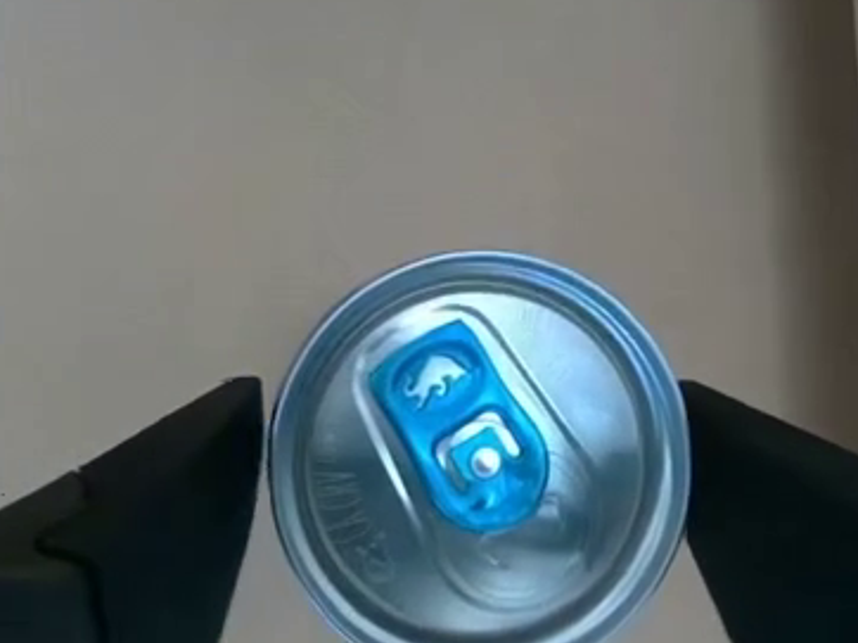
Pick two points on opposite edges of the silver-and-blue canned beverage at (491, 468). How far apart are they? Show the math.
Actual size: about 5.0 cm
Opposite edges: (271, 468), (688, 468)
Apparent size = 688 - 271 = 417 px
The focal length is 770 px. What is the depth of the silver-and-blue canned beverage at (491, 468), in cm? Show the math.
Distance from the camera = focal length * actual size / apparent size = 770 * 5.0 / 417 = 9.2 cm
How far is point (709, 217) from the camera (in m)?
0.24
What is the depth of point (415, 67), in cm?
24.0
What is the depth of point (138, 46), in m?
0.23
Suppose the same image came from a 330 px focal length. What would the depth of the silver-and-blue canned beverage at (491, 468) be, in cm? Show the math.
Distance from the camera = focal length * actual size / apparent size = 330 * 5.0 / 417 = 4.0 cm
